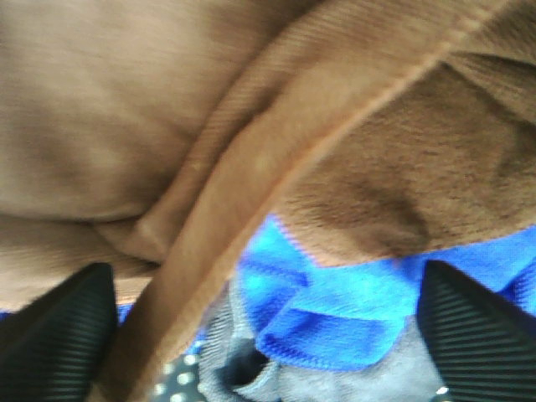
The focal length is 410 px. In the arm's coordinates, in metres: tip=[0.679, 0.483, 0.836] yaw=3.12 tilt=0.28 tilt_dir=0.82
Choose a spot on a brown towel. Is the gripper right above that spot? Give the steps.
Brown towel: at (252, 110)
Spot straight below the gripper: (278, 240)
Gap right in the image ≈ -0.008 m
Gap up in the image ≈ 0.050 m
Image right, in the arm's axes = (cos(yaw), sin(yaw)) = (cos(3.12), sin(3.12)) = (-1.000, 0.022)
Image up, in the arm's axes = (-sin(yaw), cos(yaw)) = (-0.022, -1.000)
Move = gap right × image right + gap up × image up = -0.008 × (-1.000, 0.022) + 0.050 × (-0.022, -1.000) = (0.007, -0.050) m
Target = tip + move = (0.679, 0.483) + (0.007, -0.050) = (0.686, 0.433) m
Length of the move = √(0.007² + (-0.050)²) = 0.050 m
Lined up (within 0.02 m)? 0.050 ≥ 0.02, so no
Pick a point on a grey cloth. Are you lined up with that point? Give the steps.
Grey cloth: at (244, 368)
Spot straight below the gripper: (278, 240)
Gap right in the image ≈ -0.012 m
Gap up in the image ≈ -0.077 m
Image right, in the arm's axes = (cos(yaw), sin(yaw)) = (cos(3.12), sin(3.12)) = (-1.000, 0.022)
Image up, in the arm's axes = (-sin(yaw), cos(yaw)) = (-0.022, -1.000)
Move = gap right × image right + gap up × image up = -0.012 × (-1.000, 0.022) + (-0.077) × (-0.022, -1.000) = (0.014, 0.077) m
Target = tip + move = (0.679, 0.483) + (0.014, 0.077) = (0.693, 0.560) m
Length of the move = √(0.014² + 0.077²) = 0.078 m
Lined up (within 0.02 m)? 0.078 ≥ 0.02, so no
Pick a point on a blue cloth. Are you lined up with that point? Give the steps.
Blue cloth: at (335, 311)
Spot straight below the gripper: (278, 240)
Gap right in the image ≈ 0.023 m
Gap up in the image ≈ -0.030 m
Image right, in the arm's axes = (cos(yaw), sin(yaw)) = (cos(3.12), sin(3.12)) = (-1.000, 0.022)
Image up, in the arm's axes = (-sin(yaw), cos(yaw)) = (-0.022, -1.000)
Move = gap right × image right + gap up × image up = 0.023 × (-1.000, 0.022) + (-0.030) × (-0.022, -1.000) = (-0.022, 0.031) m
Target = tip + move = (0.679, 0.483) + (-0.022, 0.031) = (0.657, 0.514) m
Length of the move = √((-0.022)² + 0.031²) = 0.038 m
Lined up (within 0.02 m)? 0.038 ≥ 0.02, so no
